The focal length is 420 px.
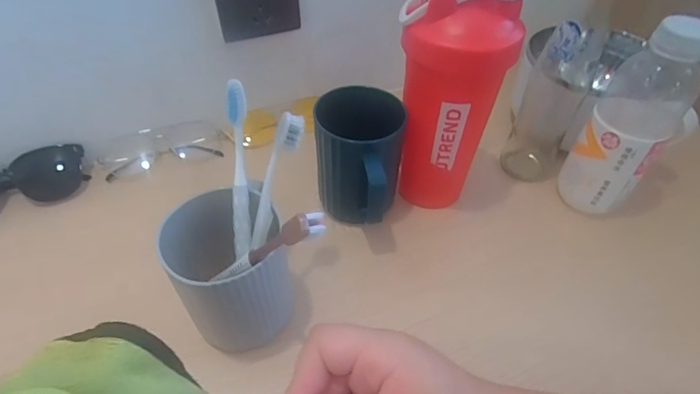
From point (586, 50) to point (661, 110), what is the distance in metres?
0.083

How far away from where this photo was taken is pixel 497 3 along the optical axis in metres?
0.301

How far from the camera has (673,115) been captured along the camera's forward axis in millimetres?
350

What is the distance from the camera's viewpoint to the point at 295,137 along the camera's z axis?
0.900 ft

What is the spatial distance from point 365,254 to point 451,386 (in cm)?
20.3

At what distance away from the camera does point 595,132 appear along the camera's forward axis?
376 millimetres

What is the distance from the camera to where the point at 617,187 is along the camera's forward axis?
1.277ft

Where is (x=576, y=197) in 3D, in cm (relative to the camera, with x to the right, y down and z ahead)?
(22.9, 0.1, 41.9)

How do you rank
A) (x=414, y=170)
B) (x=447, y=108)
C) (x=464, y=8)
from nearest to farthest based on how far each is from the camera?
(x=464, y=8)
(x=447, y=108)
(x=414, y=170)

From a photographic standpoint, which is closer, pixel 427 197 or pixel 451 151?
pixel 451 151

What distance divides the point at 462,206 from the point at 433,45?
0.185 metres

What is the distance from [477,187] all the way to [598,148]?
0.390ft

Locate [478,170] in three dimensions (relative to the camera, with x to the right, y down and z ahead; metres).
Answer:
(0.146, -0.030, 0.471)

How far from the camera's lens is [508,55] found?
31.5 centimetres

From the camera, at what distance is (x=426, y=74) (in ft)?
1.073

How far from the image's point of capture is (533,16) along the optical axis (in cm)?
71.0

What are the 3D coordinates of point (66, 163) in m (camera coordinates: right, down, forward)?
(-0.337, -0.040, 0.493)

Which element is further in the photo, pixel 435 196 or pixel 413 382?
pixel 435 196

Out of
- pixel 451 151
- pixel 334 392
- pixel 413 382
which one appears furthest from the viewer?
pixel 451 151

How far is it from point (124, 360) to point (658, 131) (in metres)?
0.430

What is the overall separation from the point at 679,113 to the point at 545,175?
139mm

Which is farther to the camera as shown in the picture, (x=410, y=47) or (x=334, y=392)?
(x=410, y=47)

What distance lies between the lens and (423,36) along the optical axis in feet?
1.013
